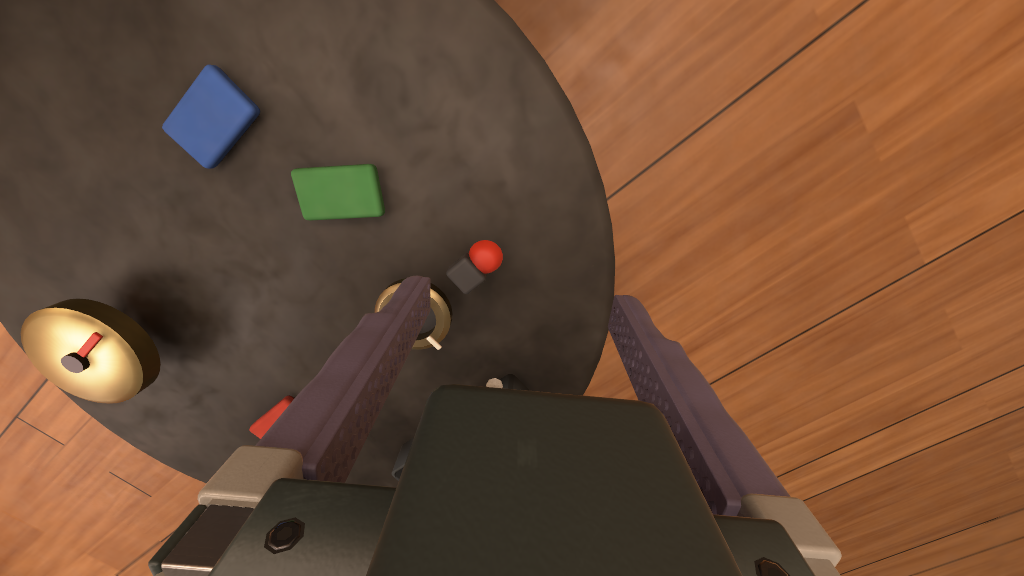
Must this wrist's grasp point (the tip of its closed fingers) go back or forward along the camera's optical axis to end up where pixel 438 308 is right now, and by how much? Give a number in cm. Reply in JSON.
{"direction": "forward", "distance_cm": 10.0}

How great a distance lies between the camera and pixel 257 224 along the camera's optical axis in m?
0.296

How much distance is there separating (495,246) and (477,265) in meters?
0.018

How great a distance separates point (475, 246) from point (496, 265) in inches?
0.75

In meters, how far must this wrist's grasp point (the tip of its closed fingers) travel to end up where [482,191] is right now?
0.139

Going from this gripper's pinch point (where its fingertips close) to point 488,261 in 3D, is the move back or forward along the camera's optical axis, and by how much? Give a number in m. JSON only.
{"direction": "forward", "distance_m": 0.083}

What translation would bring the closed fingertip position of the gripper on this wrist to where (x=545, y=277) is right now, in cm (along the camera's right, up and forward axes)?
(2.3, 1.5, 13.8)

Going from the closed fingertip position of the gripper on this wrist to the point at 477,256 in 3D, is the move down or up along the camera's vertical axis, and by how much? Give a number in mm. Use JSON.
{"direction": "up", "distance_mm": 28}

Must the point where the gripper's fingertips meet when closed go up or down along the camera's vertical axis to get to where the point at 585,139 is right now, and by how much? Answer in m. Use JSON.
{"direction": "up", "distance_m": 0.113}

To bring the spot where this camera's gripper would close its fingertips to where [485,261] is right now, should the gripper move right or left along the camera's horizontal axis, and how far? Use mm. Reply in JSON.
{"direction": "left", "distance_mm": 22}

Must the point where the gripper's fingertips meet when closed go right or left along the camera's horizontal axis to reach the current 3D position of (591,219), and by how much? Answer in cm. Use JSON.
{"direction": "right", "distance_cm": 5.7}

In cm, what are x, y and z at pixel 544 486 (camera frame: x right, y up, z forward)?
(0.3, -1.9, 3.6)

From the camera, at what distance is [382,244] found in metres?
0.299

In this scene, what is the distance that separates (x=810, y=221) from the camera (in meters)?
0.733

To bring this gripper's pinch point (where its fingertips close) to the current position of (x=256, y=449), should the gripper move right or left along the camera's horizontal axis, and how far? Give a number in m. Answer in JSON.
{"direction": "left", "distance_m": 0.053}

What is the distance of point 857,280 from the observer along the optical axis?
780 millimetres

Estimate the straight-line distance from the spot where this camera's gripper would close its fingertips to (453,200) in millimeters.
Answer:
145

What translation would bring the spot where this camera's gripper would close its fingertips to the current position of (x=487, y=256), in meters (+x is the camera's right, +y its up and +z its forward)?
(-0.020, 0.028, 0.082)

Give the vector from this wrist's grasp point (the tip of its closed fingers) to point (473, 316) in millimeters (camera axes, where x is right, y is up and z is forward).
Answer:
(-37, -18, 155)

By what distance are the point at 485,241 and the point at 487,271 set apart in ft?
0.067
